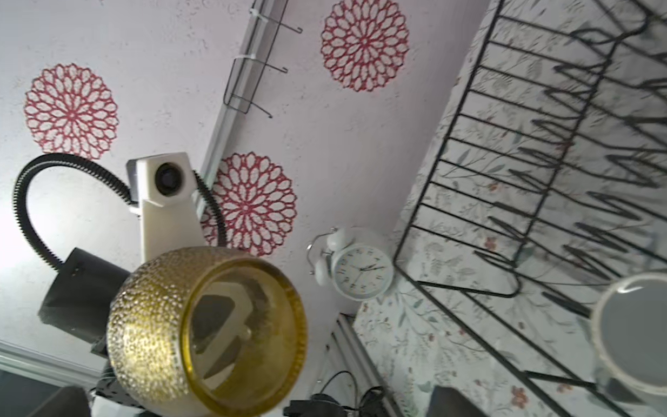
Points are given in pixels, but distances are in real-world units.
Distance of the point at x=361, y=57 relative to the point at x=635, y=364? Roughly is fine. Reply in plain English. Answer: The estimated distance from the point at x=361, y=57 to the point at x=635, y=364 is 62 centimetres.
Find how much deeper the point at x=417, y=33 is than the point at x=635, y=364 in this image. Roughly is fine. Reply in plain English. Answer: Along the optical axis, the point at x=417, y=33 is offset behind the point at x=635, y=364 by 53 centimetres.
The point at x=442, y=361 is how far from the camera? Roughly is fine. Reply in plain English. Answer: In camera coordinates, the point at x=442, y=361 has a depth of 51 centimetres.
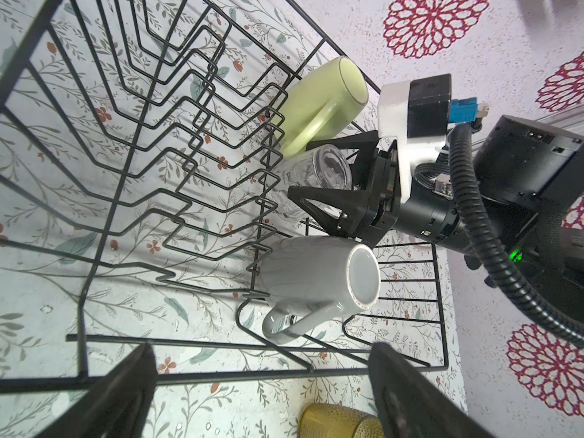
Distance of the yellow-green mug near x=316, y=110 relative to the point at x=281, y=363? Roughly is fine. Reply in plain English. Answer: The estimated distance from the yellow-green mug near x=316, y=110 to the point at x=281, y=363 is 28 centimetres.
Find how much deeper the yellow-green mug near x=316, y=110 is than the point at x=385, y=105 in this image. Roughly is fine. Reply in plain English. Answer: Along the optical axis, the yellow-green mug near x=316, y=110 is offset behind the point at x=385, y=105 by 10 centimetres.
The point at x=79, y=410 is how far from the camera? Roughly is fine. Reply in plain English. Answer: In camera coordinates, the point at x=79, y=410 has a depth of 6 centimetres.
